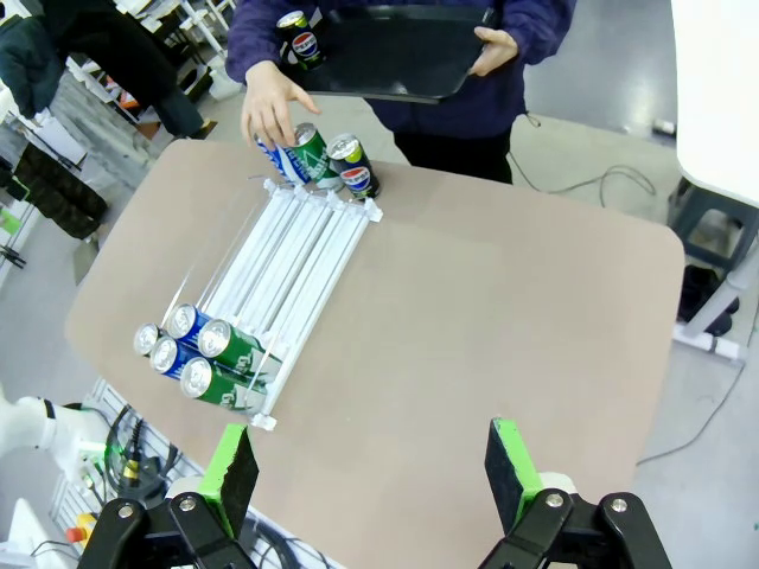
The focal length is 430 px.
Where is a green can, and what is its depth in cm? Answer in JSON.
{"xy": [222, 343], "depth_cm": 50.7}
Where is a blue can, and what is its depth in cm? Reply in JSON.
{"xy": [288, 166], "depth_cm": 72.6}
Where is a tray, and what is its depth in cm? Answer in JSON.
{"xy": [412, 53], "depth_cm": 57.0}
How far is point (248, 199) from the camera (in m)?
0.808
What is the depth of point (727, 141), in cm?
53.9
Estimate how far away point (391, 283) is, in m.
0.627
